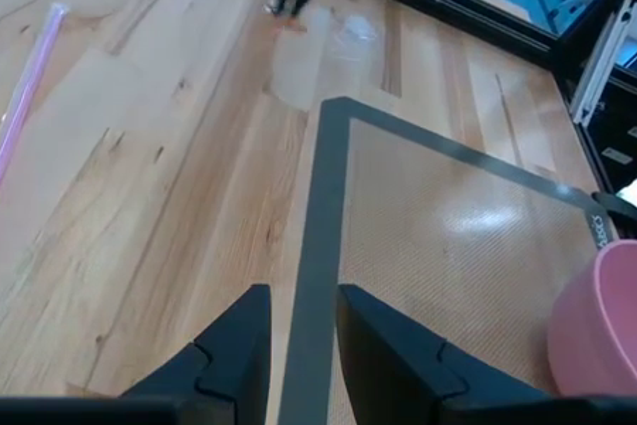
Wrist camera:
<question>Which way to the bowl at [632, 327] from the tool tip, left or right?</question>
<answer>right</answer>
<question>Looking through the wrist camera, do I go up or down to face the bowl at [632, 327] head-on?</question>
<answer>down</answer>
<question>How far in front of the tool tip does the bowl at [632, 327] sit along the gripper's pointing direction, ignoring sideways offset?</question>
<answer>200 millimetres</answer>
